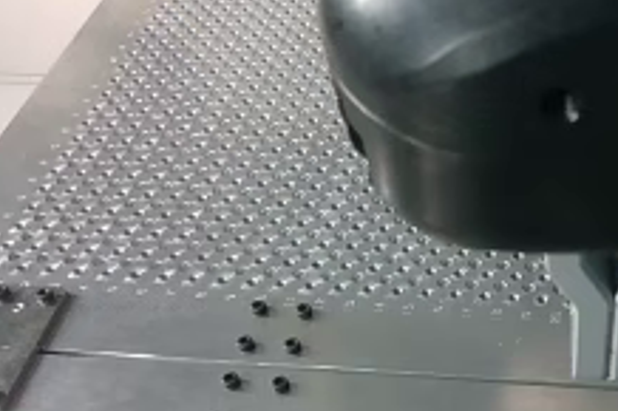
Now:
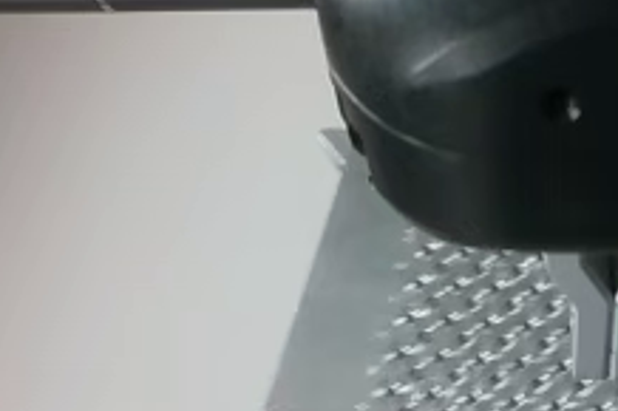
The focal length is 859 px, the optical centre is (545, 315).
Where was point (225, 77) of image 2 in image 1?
out of view
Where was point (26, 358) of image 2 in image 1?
out of view
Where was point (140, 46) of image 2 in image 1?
out of view
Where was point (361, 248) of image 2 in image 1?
out of view
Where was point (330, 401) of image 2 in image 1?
out of view
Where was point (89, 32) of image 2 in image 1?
out of view
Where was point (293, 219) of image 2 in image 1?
out of view
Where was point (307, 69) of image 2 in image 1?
out of view
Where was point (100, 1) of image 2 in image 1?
out of view
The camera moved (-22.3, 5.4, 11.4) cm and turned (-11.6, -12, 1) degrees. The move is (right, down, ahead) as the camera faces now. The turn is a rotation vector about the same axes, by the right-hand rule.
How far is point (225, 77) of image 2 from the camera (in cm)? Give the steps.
In image 1: out of view, so can't triangulate
Depth ~ 58.0 cm
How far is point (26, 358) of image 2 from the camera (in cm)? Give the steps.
In image 1: out of view, so can't triangulate
Depth ~ 48.5 cm
